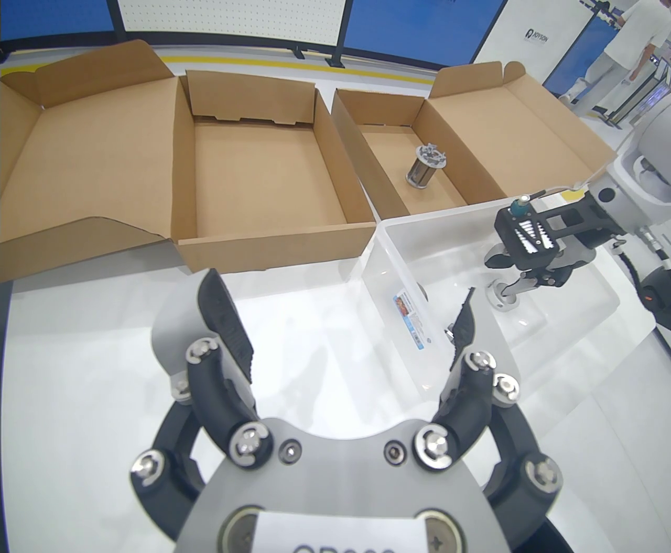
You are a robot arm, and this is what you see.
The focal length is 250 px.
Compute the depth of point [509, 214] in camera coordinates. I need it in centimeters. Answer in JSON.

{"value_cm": 25.7}

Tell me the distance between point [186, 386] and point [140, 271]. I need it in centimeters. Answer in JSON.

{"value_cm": 25.5}

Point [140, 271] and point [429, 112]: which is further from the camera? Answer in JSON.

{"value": "point [429, 112]"}

